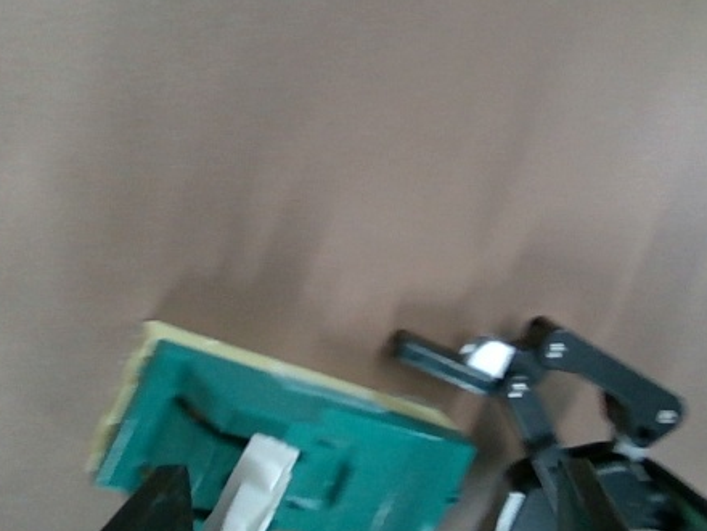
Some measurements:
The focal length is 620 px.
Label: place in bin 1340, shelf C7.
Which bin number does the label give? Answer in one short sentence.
The label gives bin 1340.
Please identify which of the spot at pixel 343,489 and the spot @ 237,520 is nearest the camera.
The spot @ 237,520
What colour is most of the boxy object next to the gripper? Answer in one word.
Green
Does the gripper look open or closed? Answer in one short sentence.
The gripper looks open.
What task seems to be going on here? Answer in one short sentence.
The gripper seems to be reaching for or handling a boxy object, though the exact task isn't clear.
